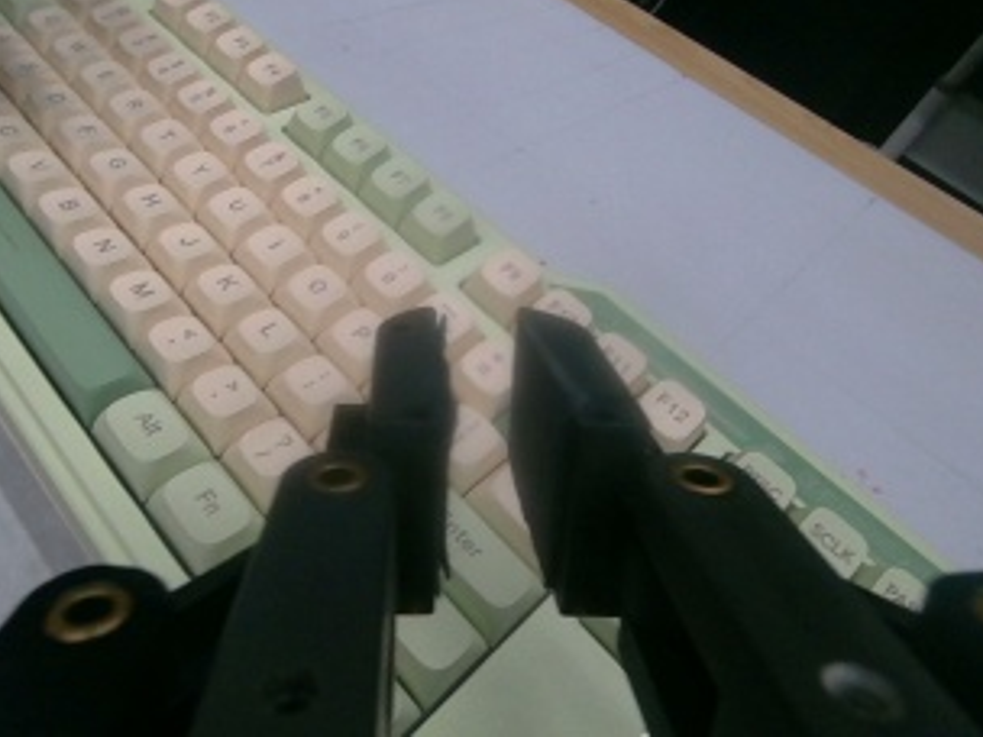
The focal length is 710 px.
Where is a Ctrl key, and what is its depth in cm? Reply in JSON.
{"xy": [208, 518], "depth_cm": 14.4}
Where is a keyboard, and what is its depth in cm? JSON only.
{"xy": [166, 227], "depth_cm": 19.5}
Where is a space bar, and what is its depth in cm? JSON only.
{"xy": [88, 363], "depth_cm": 16.2}
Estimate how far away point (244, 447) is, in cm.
15.5
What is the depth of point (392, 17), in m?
0.367
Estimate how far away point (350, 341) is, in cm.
18.0
